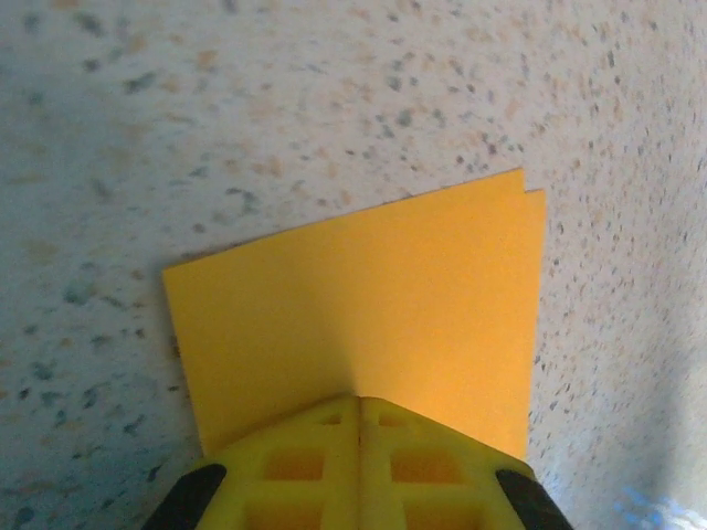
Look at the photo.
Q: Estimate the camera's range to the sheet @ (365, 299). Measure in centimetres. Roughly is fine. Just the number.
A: 9
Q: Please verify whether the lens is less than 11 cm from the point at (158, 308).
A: yes
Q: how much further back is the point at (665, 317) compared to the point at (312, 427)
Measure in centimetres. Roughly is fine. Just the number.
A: 13
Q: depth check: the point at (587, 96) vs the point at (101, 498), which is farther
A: point at (587, 96)
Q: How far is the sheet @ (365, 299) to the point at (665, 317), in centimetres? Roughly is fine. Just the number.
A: 18
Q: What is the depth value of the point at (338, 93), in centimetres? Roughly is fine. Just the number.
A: 8
